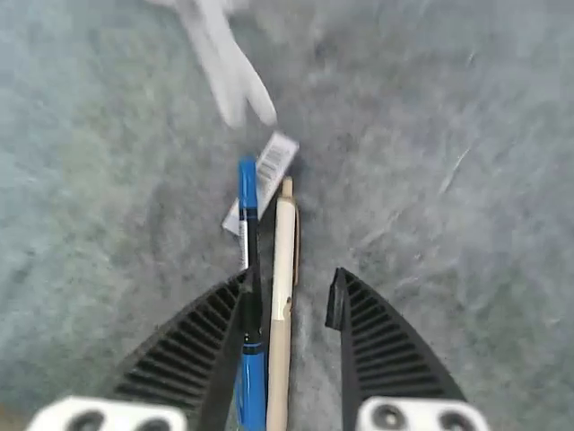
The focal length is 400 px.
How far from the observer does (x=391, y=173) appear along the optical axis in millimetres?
232

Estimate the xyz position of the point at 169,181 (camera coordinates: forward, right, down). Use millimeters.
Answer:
(234, -72, -20)

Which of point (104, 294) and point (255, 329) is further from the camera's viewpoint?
point (104, 294)

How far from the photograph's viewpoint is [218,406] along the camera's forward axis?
0.304 ft

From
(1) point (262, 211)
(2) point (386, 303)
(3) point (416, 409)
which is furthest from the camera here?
(1) point (262, 211)

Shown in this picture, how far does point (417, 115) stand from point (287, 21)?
99mm

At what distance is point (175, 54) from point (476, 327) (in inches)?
9.22

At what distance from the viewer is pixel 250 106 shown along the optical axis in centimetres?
24.1

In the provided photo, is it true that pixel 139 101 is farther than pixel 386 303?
Yes

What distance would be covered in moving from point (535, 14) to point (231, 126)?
201mm

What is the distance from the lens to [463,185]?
0.230m

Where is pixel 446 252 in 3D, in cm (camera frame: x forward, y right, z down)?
(22.3, 8.3, 2.0)

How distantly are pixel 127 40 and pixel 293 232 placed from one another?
16.1 centimetres

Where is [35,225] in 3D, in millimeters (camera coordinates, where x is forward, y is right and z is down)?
(231, -148, 6)

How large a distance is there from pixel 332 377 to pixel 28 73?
254 millimetres

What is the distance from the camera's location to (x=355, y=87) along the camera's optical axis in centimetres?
24.3

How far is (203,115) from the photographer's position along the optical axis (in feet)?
0.790

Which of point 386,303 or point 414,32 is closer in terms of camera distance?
point 386,303

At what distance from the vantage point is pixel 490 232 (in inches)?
8.86

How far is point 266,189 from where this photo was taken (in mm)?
212

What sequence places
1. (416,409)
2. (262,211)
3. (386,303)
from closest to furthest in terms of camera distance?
(416,409) < (386,303) < (262,211)

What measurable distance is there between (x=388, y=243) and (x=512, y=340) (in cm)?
8.1

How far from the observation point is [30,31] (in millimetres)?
253
